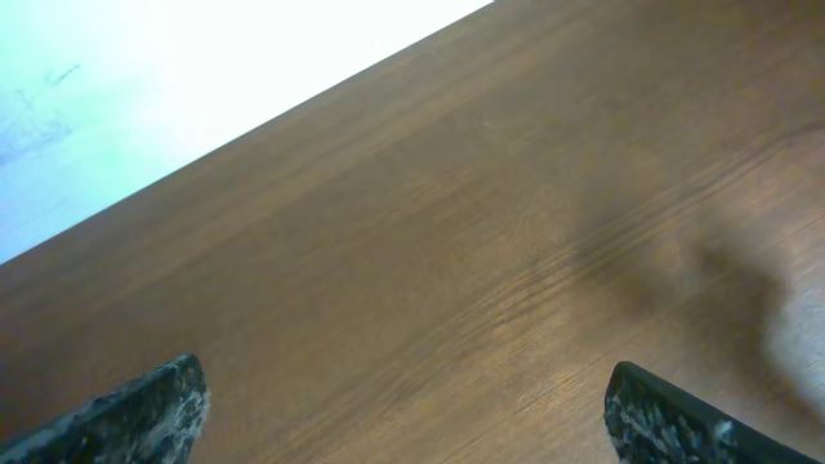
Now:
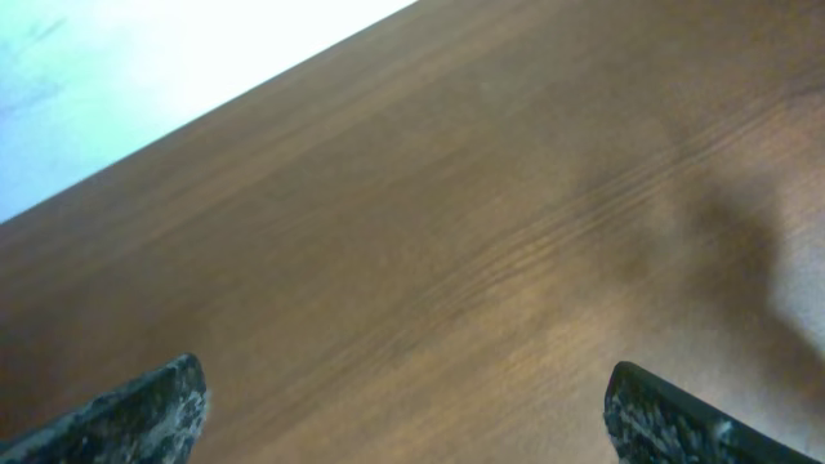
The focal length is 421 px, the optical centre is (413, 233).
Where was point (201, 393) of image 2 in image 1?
on the gripper
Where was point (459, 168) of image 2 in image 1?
[463, 206]
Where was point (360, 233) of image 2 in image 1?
[364, 273]
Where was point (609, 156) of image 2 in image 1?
[612, 194]
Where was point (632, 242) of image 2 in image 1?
[638, 282]
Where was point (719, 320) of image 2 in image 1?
[731, 363]
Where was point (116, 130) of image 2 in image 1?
[124, 169]
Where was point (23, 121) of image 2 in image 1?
[34, 163]
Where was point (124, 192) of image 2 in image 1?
[129, 230]
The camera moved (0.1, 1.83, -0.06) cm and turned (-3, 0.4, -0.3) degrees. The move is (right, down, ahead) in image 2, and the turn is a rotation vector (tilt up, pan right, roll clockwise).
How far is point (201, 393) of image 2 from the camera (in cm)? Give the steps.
Match in image 1: it moves with the camera, so can't triangulate
Depth by eye ≈ 9.5 cm
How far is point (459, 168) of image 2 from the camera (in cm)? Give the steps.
Match in image 1: (463, 206)
Lens distortion: small
Without the rotation = (463, 206) rotated by (3, -0.4, 0.3) degrees = (460, 184)
Parallax in y = 184 - 168 = 16 px
Pixels from centre = 184 - 233 = -49 px
Depth = (focal length × move down - pixels from centre × move ahead) / parallax = (421 × 1.83 - (-49) × (-0.06)) / 16 = (770.43 - 2.94) / 16 = 767.49 / 16 = 48.0 cm
